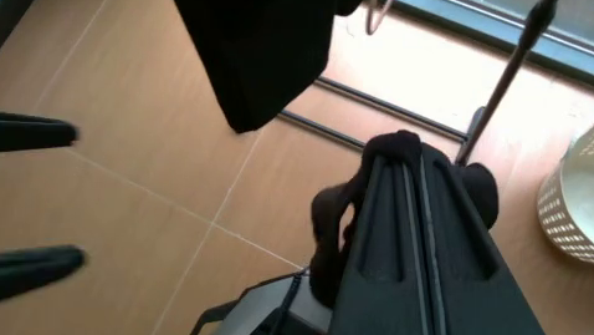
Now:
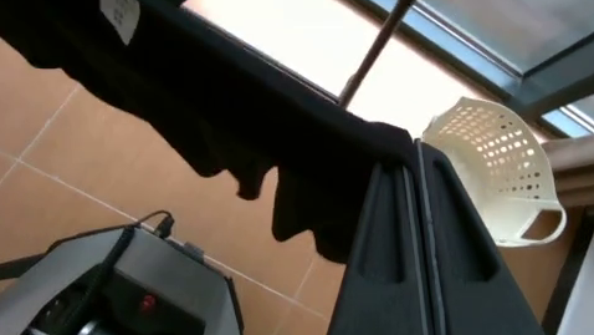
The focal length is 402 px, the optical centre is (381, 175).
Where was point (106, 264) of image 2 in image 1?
[282, 308]
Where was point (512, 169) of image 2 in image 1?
out of view
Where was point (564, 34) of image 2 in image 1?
out of view
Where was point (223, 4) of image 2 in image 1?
[352, 67]
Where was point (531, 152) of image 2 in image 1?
out of view
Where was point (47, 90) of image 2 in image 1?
[229, 164]
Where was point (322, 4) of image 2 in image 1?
[440, 47]
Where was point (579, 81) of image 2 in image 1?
out of view
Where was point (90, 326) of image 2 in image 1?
out of view
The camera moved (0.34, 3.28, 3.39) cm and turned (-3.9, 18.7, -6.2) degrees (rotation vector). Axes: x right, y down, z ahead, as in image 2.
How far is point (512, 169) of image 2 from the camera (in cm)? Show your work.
Same point in image 1: out of view, so can't triangulate
Depth ~ 124.9 cm
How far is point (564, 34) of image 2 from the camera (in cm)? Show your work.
Same point in image 1: out of view, so can't triangulate
Depth ~ 119.7 cm
